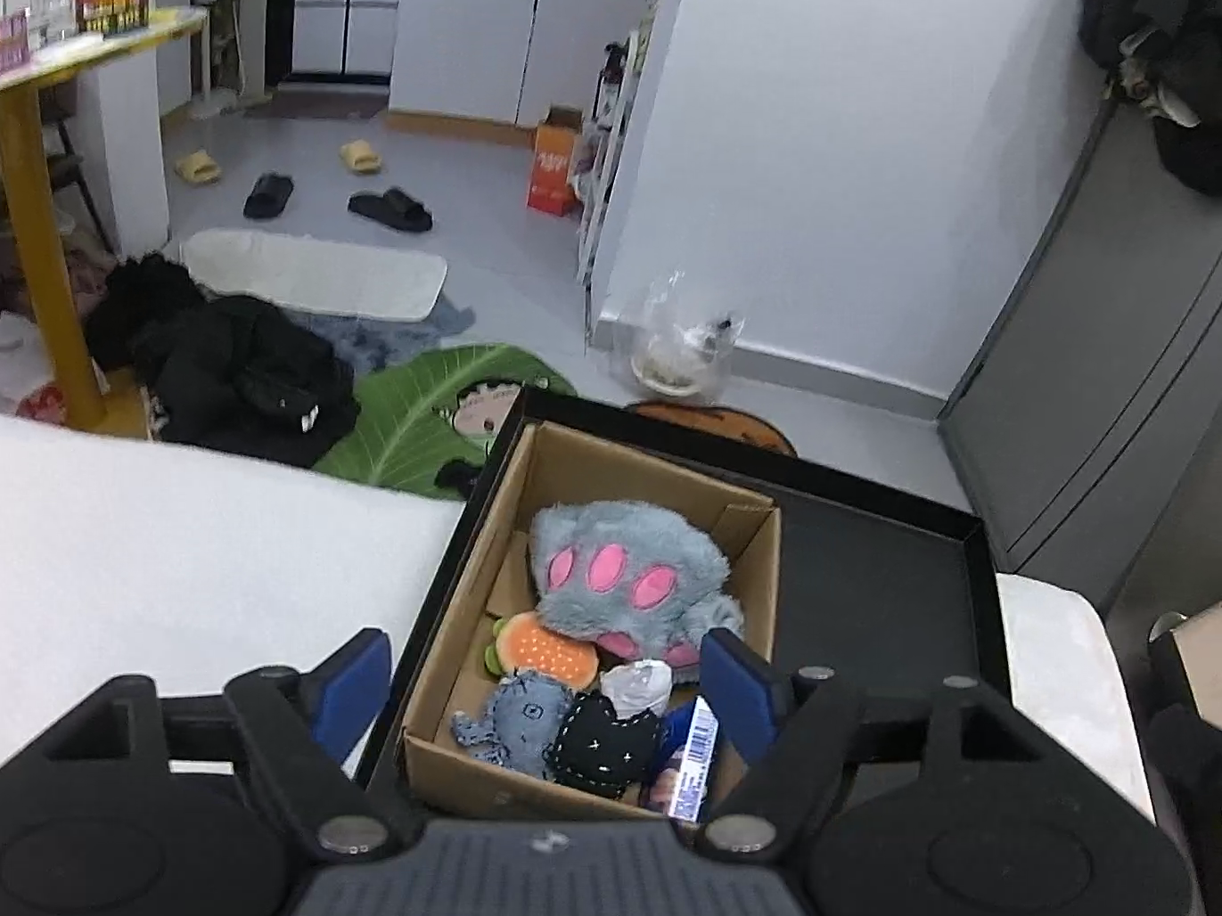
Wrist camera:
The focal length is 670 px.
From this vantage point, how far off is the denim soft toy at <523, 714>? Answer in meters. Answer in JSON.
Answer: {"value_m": 0.323}
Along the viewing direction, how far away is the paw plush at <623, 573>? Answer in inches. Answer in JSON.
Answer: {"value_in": 13.8}
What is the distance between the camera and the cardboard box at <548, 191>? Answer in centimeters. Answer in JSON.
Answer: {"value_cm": 173.6}
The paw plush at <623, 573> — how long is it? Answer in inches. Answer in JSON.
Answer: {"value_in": 5.1}
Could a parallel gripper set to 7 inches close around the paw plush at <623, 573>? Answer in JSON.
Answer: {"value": true}
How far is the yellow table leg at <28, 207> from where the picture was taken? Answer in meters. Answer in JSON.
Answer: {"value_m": 0.650}
